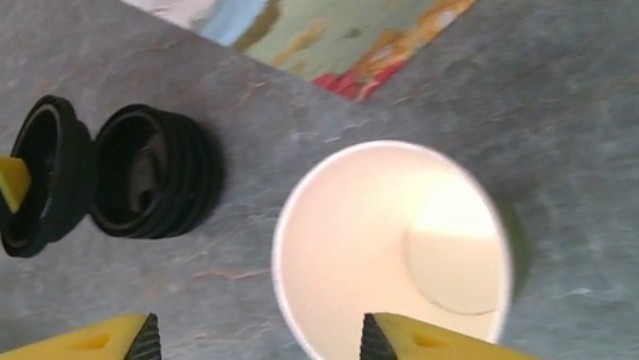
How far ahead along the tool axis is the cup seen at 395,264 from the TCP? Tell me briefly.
15.3 cm more.
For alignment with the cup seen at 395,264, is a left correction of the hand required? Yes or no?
no
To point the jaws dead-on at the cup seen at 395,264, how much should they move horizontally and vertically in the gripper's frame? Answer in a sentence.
It's 7.2 cm right and 11.0 cm down in the gripper's frame.
